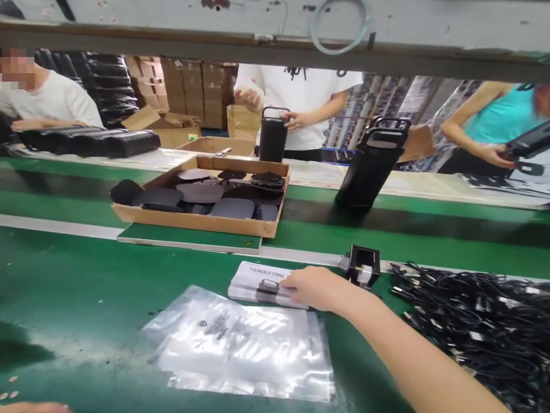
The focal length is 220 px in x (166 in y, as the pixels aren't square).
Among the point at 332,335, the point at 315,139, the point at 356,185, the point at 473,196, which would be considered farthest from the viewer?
the point at 315,139

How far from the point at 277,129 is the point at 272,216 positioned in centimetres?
51.2

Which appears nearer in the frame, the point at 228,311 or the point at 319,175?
the point at 228,311

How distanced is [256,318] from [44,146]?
121.9cm

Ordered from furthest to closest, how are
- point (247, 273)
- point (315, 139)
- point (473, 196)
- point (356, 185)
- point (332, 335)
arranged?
point (315, 139)
point (473, 196)
point (356, 185)
point (247, 273)
point (332, 335)

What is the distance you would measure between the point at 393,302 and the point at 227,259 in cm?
31.2

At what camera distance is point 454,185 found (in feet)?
3.055

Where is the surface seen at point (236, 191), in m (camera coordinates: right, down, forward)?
(-0.093, -0.047, 0.535)

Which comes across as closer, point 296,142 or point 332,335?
point 332,335

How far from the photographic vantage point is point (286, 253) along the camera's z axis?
17.82 inches

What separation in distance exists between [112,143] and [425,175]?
1316 mm

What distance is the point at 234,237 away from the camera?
0.438m

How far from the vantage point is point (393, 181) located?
0.952m

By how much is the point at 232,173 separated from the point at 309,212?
12.85 inches

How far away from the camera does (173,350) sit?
0.253m

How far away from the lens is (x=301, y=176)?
0.848 metres

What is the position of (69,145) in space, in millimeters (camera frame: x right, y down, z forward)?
(-812, -312, 883)

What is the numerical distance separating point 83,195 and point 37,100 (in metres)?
0.654

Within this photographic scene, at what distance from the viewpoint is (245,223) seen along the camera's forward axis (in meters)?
0.426

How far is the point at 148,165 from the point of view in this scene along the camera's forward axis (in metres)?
0.881

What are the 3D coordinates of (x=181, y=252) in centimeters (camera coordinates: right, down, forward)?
(-18.9, 12.3, 42.9)

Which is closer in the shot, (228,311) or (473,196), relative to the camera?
(228,311)

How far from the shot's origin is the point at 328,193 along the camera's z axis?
797mm
